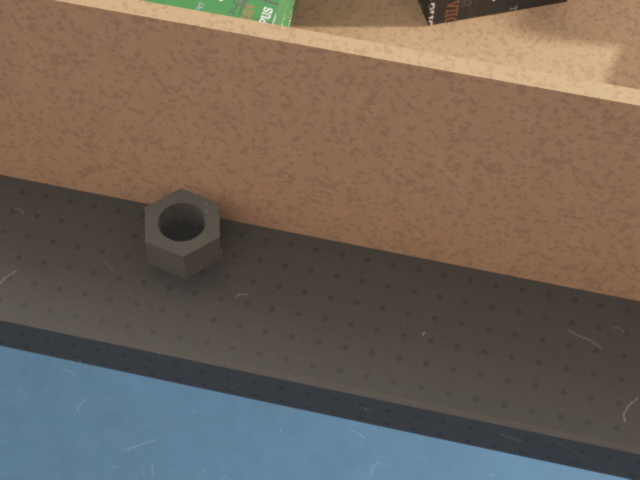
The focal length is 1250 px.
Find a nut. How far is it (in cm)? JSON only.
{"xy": [178, 215], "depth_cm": 55.6}
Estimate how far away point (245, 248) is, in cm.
55.6
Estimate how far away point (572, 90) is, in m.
0.452
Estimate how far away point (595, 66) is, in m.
0.620
